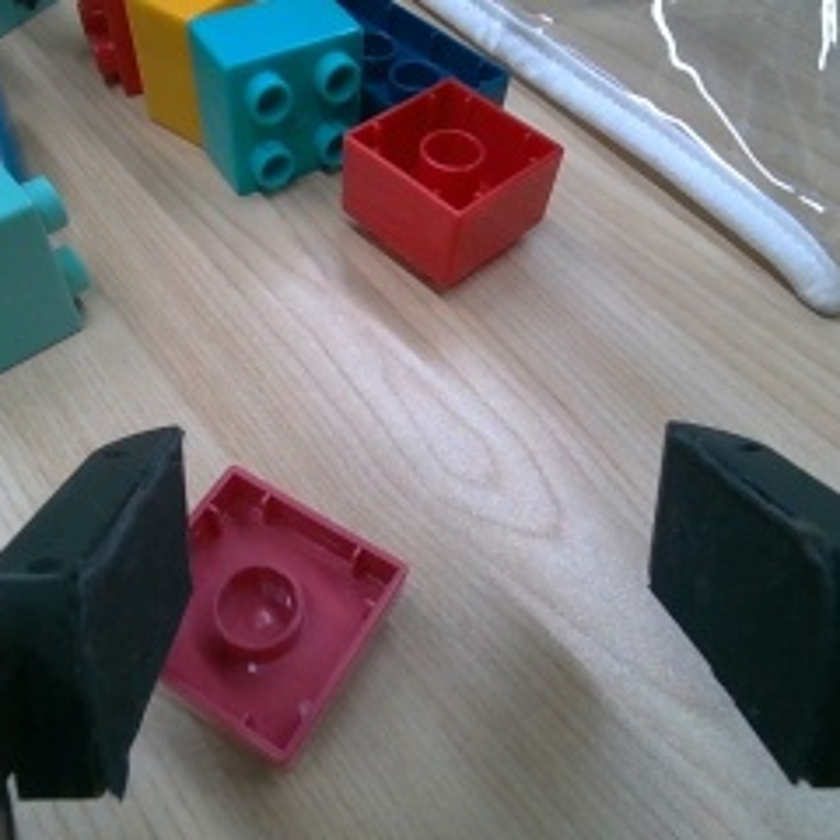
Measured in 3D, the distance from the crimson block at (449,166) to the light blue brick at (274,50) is 1.6 inches.
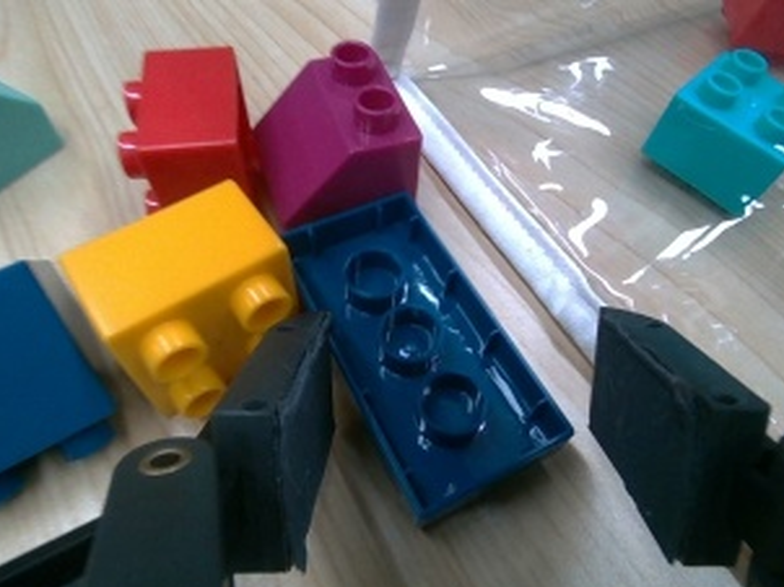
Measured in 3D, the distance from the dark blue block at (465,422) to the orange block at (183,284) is 2.1 inches.
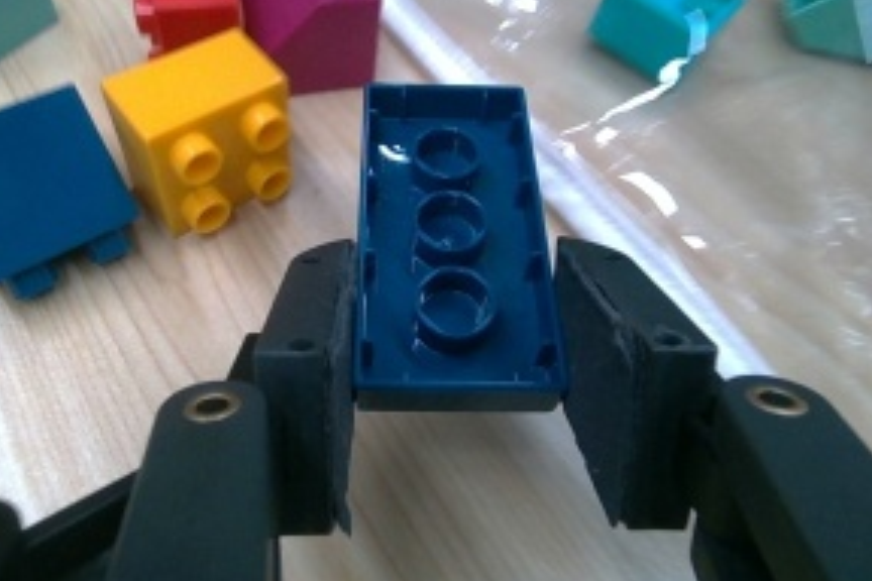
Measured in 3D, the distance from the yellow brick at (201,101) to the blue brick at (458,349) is 2.9 inches.
